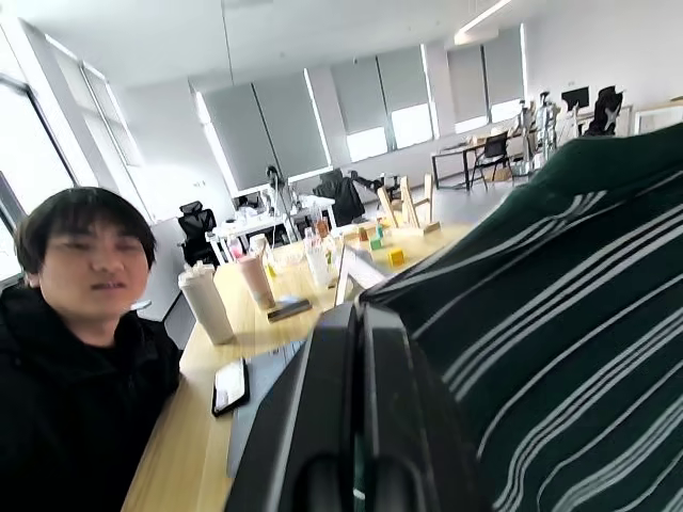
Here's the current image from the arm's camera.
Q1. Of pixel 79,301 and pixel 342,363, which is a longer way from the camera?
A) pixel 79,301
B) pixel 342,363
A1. A)

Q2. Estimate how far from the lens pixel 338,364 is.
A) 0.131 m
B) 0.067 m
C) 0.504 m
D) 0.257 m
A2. B)

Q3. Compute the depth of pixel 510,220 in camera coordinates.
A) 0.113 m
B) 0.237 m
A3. A)

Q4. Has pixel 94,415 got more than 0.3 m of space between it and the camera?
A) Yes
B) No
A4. A)

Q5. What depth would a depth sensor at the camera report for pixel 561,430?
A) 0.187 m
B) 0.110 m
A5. B)

